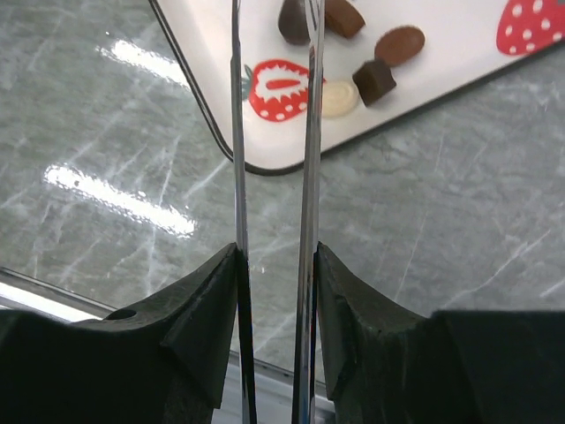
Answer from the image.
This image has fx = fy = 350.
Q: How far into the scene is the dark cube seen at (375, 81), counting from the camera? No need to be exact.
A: The depth is 24 centimeters.
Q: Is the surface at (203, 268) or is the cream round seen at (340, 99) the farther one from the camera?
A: The cream round seen at (340, 99) is further away.
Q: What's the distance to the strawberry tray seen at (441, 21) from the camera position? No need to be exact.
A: It's 26 centimeters away.
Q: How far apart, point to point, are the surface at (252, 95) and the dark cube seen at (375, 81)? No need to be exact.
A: roughly 9 centimeters
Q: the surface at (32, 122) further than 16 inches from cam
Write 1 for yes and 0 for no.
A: 0
